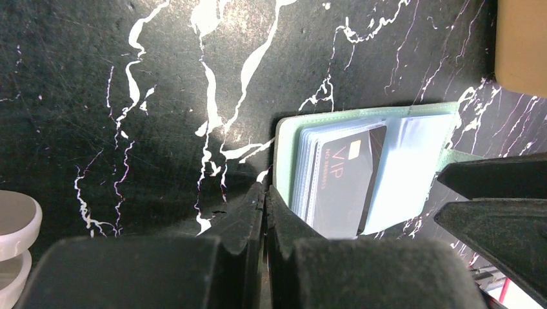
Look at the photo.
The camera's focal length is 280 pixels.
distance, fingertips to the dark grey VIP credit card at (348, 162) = 55 millimeters
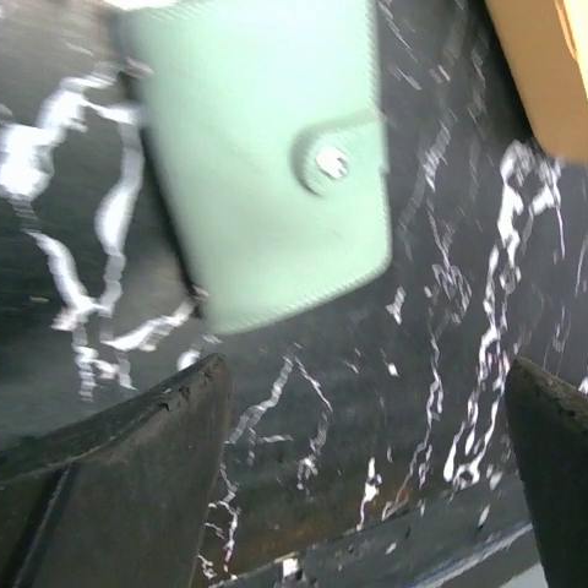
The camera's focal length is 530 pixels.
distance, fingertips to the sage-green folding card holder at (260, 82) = 89 millimeters
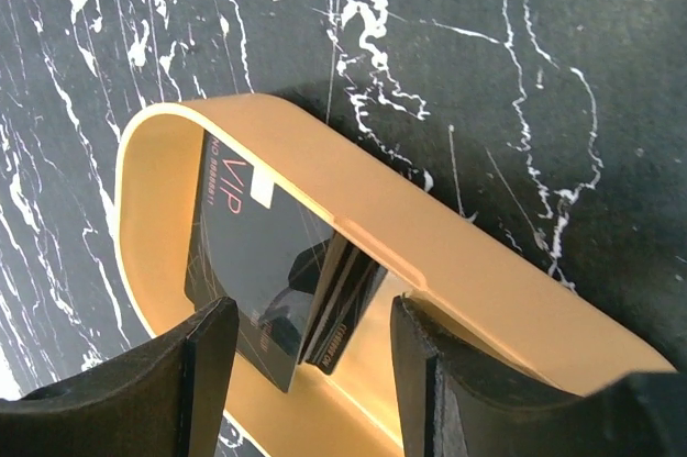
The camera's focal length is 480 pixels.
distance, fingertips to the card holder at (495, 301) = 63 millimeters
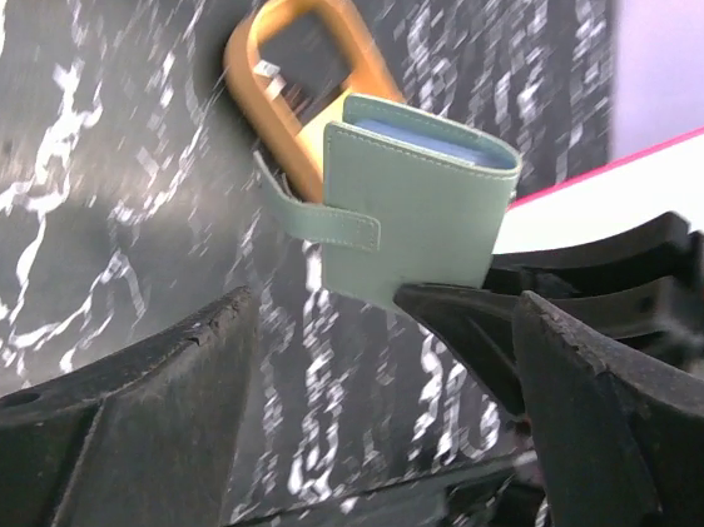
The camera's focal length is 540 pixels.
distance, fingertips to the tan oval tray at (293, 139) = 245 millimeters
